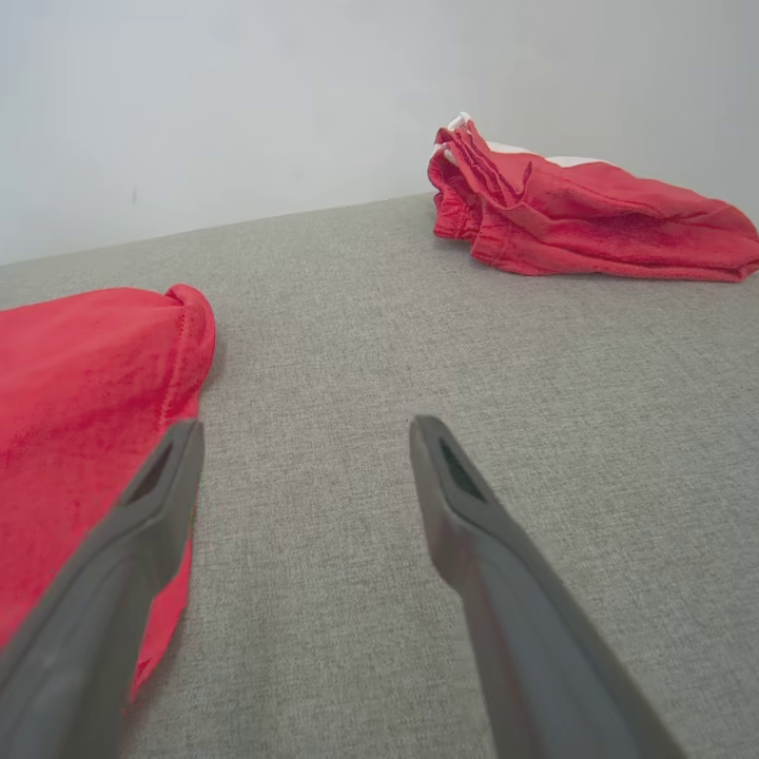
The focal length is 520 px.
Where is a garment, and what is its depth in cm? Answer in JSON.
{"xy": [556, 214], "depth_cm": 27.8}
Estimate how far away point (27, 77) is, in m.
0.496
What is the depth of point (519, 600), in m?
0.071
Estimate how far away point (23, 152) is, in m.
0.535
